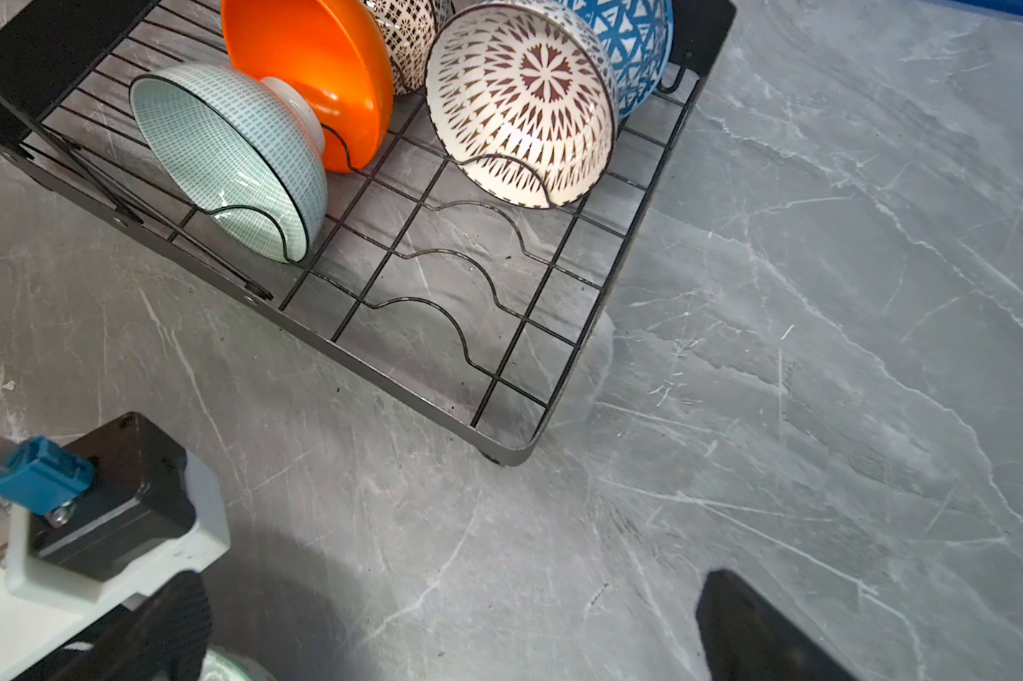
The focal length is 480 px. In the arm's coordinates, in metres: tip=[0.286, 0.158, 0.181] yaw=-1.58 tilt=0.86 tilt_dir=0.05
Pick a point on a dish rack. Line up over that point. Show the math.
Dish rack: pixel (446, 289)
Where the gripper would land: (479, 555)
Error right in the image ≈ -0.017 m
Error up in the image ≈ 0.143 m
Image right, in the arm's axes = (cos(yaw), sin(yaw)) = (cos(-1.58), sin(-1.58)) = (-0.009, -1.000)
Image up, in the arm's axes = (-sin(yaw), cos(yaw)) = (1.000, -0.009)
Move = error right × image right + error up × image up = -0.017 × (-0.009, -1.000) + 0.143 × (1.000, -0.009) = (0.143, 0.016) m
Goal = tip + move = (0.286, 0.158) + (0.143, 0.016) = (0.429, 0.174) m
Length of the move = √(0.143² + 0.016²) = 0.144 m
Lined up before the move (within 0.02 m)? 0.144 ≥ 0.02, so no
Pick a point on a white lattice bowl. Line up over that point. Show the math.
White lattice bowl: pixel (518, 72)
Where the gripper would land: (479, 555)
Error right in the image ≈ 0.031 m
Error up in the image ≈ 0.254 m
Image right, in the arm's axes = (cos(yaw), sin(yaw)) = (cos(-1.58), sin(-1.58)) = (-0.009, -1.000)
Image up, in the arm's axes = (-sin(yaw), cos(yaw)) = (1.000, -0.009)
Move = error right × image right + error up × image up = 0.031 × (-0.009, -1.000) + 0.254 × (1.000, -0.009) = (0.254, -0.033) m
Goal = tip + move = (0.286, 0.158) + (0.254, -0.033) = (0.540, 0.125) m
Length of the move = √(0.254² + (-0.033)²) = 0.256 m
Lined up before the move (within 0.02 m)? 0.256 ≥ 0.02, so no
